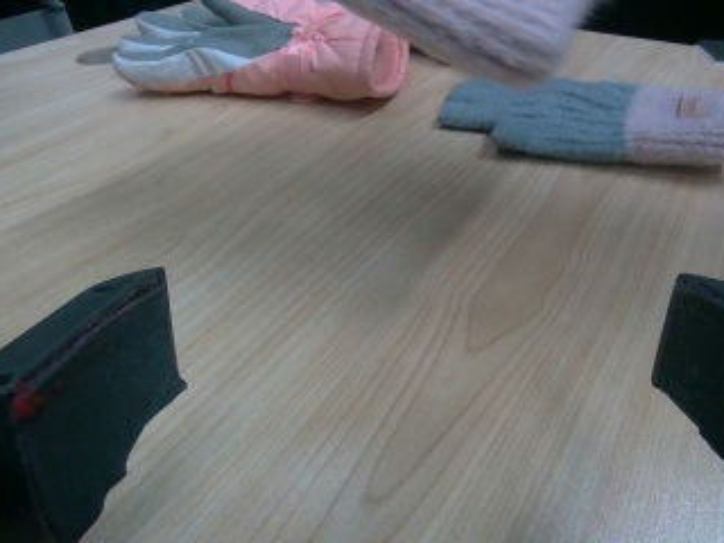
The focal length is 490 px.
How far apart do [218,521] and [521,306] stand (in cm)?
11.8

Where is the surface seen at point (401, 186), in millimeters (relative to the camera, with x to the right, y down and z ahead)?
(19, -41, 239)

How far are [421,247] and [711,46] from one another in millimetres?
343

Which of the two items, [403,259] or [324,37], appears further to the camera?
[324,37]

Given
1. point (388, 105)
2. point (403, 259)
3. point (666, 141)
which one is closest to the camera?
point (403, 259)

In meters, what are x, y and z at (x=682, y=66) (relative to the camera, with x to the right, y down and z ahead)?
(0.232, -0.148, 0.350)

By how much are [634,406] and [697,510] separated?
0.099ft

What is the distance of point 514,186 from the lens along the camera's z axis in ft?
0.77

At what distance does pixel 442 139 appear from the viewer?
0.28 metres

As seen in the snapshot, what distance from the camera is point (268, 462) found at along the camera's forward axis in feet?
0.44

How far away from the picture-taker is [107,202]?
23.7cm

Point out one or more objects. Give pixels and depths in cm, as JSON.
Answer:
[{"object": "blurred cuff", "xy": [467, 30], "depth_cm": 13.1}]

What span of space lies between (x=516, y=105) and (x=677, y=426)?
0.648ft

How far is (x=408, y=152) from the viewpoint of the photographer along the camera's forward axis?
0.27m

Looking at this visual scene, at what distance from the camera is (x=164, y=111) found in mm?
317

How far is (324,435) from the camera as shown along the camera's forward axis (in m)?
0.14

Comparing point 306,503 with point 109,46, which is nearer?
point 306,503

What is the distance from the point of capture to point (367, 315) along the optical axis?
174 millimetres
